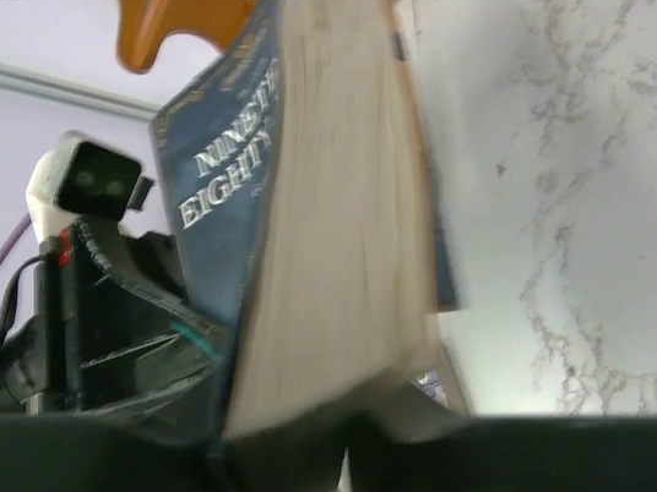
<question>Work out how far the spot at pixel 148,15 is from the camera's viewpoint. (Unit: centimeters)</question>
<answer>48.1cm</answer>
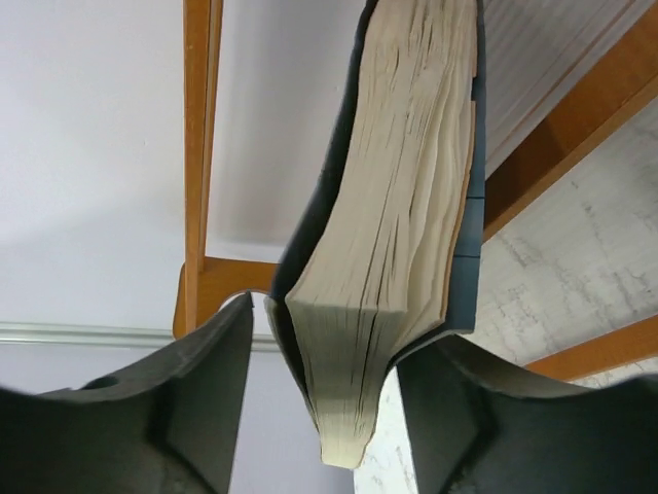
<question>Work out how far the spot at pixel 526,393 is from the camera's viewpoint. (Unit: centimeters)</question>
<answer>6.1cm</answer>
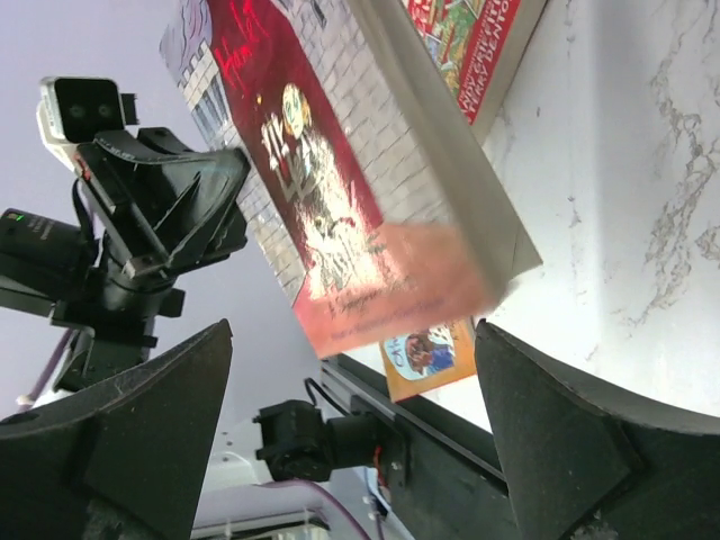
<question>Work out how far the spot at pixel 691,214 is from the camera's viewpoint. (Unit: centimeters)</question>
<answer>20.2cm</answer>
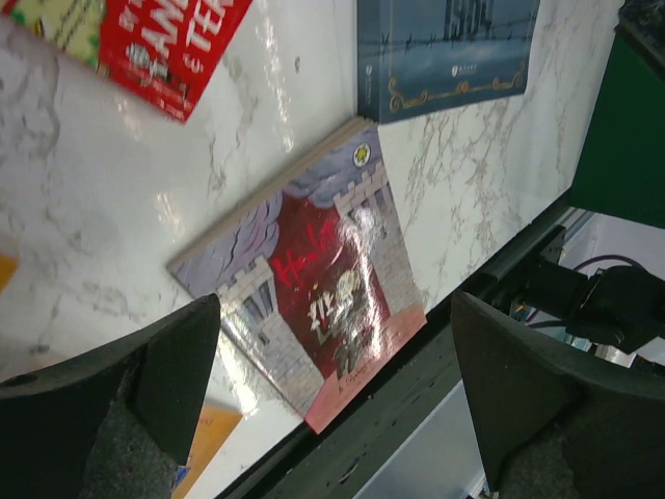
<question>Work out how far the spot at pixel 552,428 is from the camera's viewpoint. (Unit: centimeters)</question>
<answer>7.8cm</answer>
